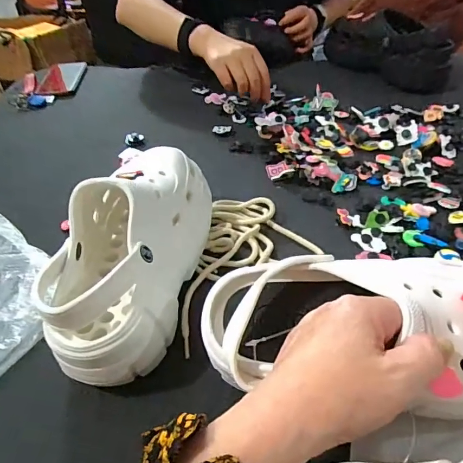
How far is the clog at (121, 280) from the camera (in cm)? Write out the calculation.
Edge pixels: (163, 145), (82, 383)
True size across the view: about 23.1 cm
Size in the image = sqrt((163 - 82)^2 + (383 - 145)^2) = 251 px
Focal length: about 410 px
Depth = focal length * true size / size in the image = 410 * 23.1 / 251 = 37.7 cm
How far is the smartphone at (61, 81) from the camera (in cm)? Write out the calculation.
Edge pixels: (35, 93), (86, 64)
True size across the view: about 11.7 cm
Size in the image = sqrt((86 - 35)^2 + (93 - 64)^2) = 59 px
Depth = focal length * true size / size in the image = 410 * 11.7 / 59 = 81.3 cm
